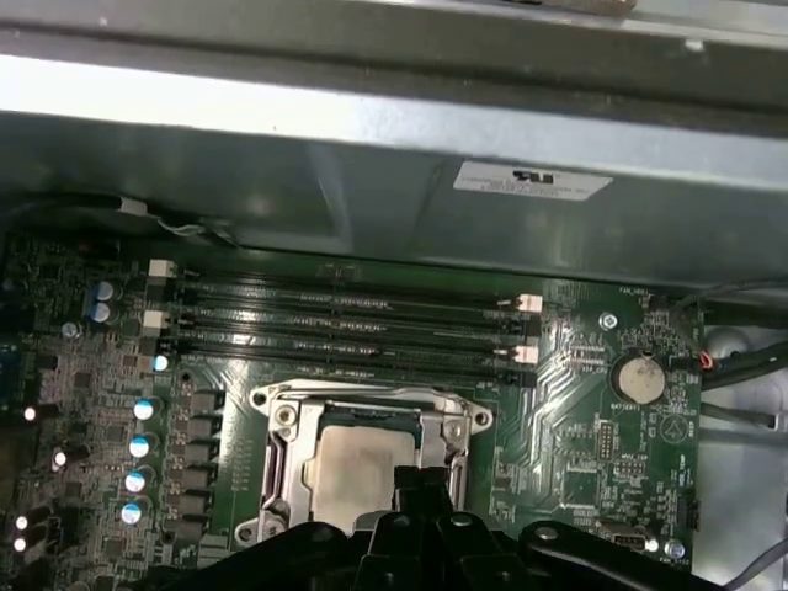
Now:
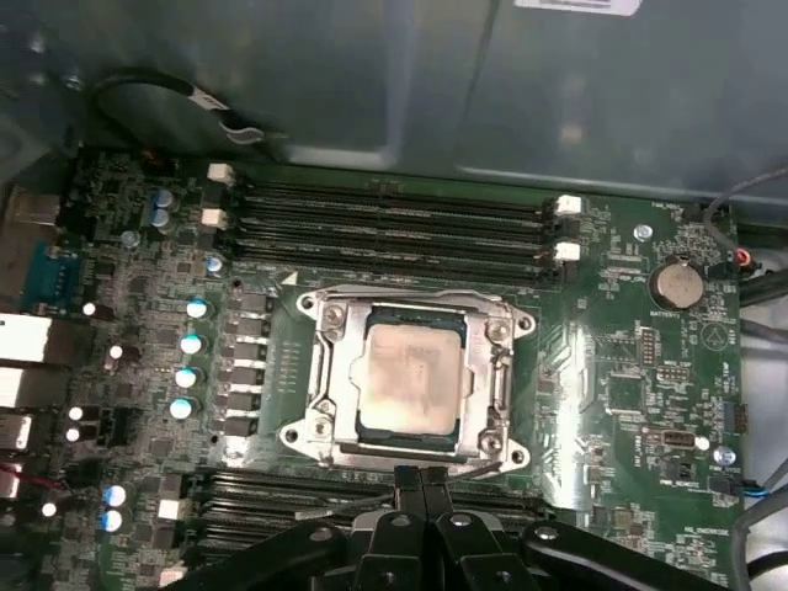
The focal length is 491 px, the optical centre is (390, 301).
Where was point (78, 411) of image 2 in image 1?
[24, 520]
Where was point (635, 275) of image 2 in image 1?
[598, 366]
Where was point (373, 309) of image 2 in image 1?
[326, 408]
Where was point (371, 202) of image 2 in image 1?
[324, 292]
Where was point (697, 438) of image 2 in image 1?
[647, 542]
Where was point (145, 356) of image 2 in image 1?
[94, 454]
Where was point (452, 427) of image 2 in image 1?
hidden
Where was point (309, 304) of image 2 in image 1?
[261, 399]
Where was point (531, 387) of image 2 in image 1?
[486, 482]
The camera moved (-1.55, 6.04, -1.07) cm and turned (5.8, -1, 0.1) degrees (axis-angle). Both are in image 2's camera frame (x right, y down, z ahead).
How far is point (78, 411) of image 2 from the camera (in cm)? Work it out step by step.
Match in image 1: (24, 520)
Lens distortion: small
Without the rotation = (24, 520) rotated by (-5.8, 1, -0.1) degrees = (19, 580)
Disparity in y = 580 - 411 = 169 px
Pixels from centre = 580 - 301 = 279 px
Depth = (focal length * move down - pixels from centre * move ahead) / disparity = (491 * 6.04 - 279 * (-1.07)) / 169 = (2965.64 - (-298.53)) / 169 = 3264.17 / 169 = 19.3 cm
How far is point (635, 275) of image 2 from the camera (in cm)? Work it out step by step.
Match in image 1: (598, 366)
Lens distortion: small
Without the rotation = (598, 366) rotated by (-5.8, 1, -0.1) degrees = (612, 418)
Disparity in y = 418 - 275 = 143 px
Pixels from centre = 418 - 301 = 117 px
Depth = (focal length * move down - pixels from centre * move ahead) / disparity = (491 * 6.04 - 117 * (-1.07)) / 143 = (2965.64 - (-125.19)) / 143 = 3090.83 / 143 = 21.6 cm
